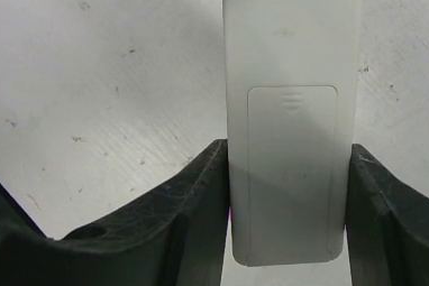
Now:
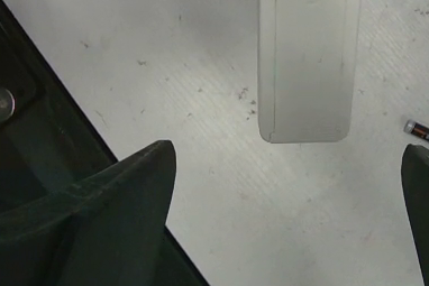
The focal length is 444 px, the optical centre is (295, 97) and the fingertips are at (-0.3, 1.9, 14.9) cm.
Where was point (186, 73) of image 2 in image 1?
[127, 146]
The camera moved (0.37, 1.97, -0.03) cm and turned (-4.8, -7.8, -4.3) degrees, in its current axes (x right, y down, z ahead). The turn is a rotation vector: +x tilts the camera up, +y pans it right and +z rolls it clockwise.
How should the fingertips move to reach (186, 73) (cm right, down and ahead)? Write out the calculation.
In image 1: (127, 146)
Lens distortion: small
Without the rotation = (127, 146) rotated by (4.8, 7.8, 4.3) degrees = (192, 97)
Parallax in y = 97 - 73 = 24 px
Pixels from centre = 97 - 97 = 0 px
Depth = (focal length * move down - pixels from centre * move ahead) / parallax = (444 * 1.97 - 0 * (-0.03)) / 24 = (874.68 - 0) / 24 = 874.68 / 24 = 36.4 cm
Right of the camera = (x - centre x) * depth / focal length = (186 - 295) * 36.4 / 444 = -8.9 cm
Down from the camera = (y - centre y) * depth / focal length = (73 - 97) * 36.4 / 444 = -2.0 cm
Offset = (right, down, depth) - fingertips = (-8.9, -2.0, 36.4) - (-0.3, 1.9, 14.9) = (-8.6, -3.9, 21.5) cm
Between the fingers? no
